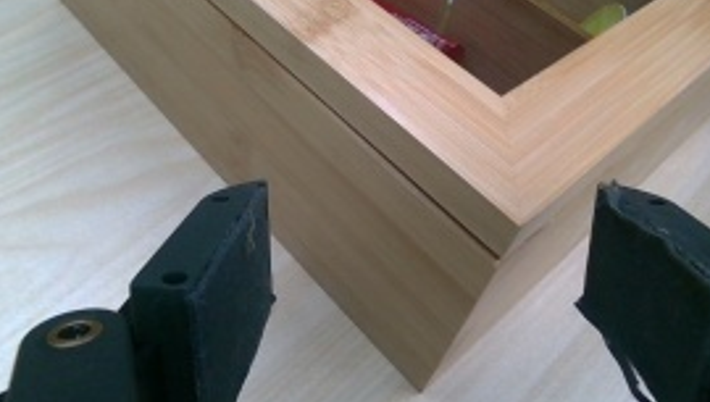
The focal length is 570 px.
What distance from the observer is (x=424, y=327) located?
145mm

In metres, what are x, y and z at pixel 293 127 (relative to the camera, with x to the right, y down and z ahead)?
(-0.016, -0.019, 0.147)

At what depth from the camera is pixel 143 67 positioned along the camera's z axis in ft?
0.701

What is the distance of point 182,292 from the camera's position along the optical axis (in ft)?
0.226

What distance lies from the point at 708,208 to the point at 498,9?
128mm

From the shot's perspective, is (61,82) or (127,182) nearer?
(127,182)

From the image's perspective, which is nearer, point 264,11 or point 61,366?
point 61,366

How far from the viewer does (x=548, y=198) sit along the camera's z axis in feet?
0.342

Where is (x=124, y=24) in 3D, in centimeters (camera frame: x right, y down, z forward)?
(-8.2, -6.3, 20.8)

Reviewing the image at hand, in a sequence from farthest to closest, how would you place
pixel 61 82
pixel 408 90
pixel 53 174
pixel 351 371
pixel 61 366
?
1. pixel 61 82
2. pixel 53 174
3. pixel 351 371
4. pixel 408 90
5. pixel 61 366

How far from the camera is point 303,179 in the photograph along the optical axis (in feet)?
0.515

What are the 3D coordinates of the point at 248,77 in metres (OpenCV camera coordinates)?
(-0.028, -0.033, 0.152)

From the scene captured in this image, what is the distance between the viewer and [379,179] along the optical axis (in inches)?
5.01

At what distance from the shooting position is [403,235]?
0.132m

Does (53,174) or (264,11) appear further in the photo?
(53,174)

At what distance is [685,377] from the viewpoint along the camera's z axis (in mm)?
72

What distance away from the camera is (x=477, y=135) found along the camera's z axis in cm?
11.2

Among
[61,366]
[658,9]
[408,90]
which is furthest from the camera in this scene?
[658,9]

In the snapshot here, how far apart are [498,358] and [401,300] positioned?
1.98 inches

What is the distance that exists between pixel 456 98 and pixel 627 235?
0.155 ft

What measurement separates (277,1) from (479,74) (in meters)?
0.084

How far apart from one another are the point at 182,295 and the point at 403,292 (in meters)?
0.084

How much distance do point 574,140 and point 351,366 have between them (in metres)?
0.096
